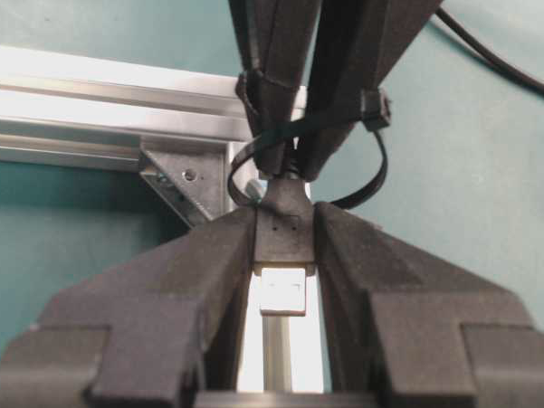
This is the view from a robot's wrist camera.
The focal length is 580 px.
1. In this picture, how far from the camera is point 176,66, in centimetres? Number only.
25.0
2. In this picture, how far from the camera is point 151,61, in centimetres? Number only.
24.9
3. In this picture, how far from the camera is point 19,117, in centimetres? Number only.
18.8
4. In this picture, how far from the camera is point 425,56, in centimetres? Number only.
29.3
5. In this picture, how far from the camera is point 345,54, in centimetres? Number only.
13.1
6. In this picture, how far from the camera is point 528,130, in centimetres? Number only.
28.7
